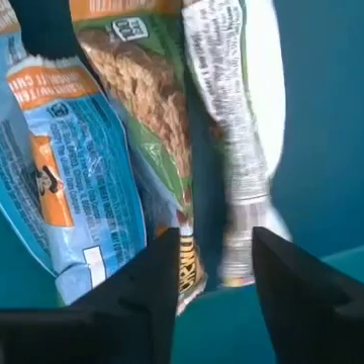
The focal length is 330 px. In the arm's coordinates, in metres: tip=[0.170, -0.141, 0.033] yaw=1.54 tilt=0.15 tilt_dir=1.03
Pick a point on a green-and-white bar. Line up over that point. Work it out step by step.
Green-and-white bar: at (236, 113)
Going straight down, the gripper lands at: (197, 189)
Offset right in the image ≈ 0.010 m
Offset up in the image ≈ 0.038 m
Image right, in the arm's axes = (cos(yaw), sin(yaw)) = (cos(1.54), sin(1.54)) = (0.031, 1.000)
Image up, in the arm's axes = (-sin(yaw), cos(yaw)) = (-1.000, 0.031)
Move = offset right · image right + offset up · image up = 0.010 · (0.031, 1.000) + 0.038 · (-1.000, 0.031) = (-0.038, 0.011) m
Goal = tip + move = (0.170, -0.141) + (-0.038, 0.011) = (0.132, -0.130) m
Length of the move = √((-0.038)² + 0.011²) = 0.040 m
Already lined up (within 0.02 m)? 0.040 ≥ 0.02, so no
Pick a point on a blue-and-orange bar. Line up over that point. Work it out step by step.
Blue-and-orange bar: at (54, 172)
Going straight down, the gripper lands at: (197, 189)
Offset right in the image ≈ -0.050 m
Offset up in the image ≈ 0.025 m
Image right, in the arm's axes = (cos(yaw), sin(yaw)) = (cos(1.54), sin(1.54)) = (0.031, 1.000)
Image up, in the arm's axes = (-sin(yaw), cos(yaw)) = (-1.000, 0.031)
Move = offset right · image right + offset up · image up = -0.050 · (0.031, 1.000) + 0.025 · (-1.000, 0.031) = (-0.027, -0.049) m
Goal = tip + move = (0.170, -0.141) + (-0.027, -0.049) = (0.143, -0.190) m
Length of the move = √((-0.027)² + (-0.049)²) = 0.056 m
Already lined up (within 0.02 m)? 0.056 ≥ 0.02, so no
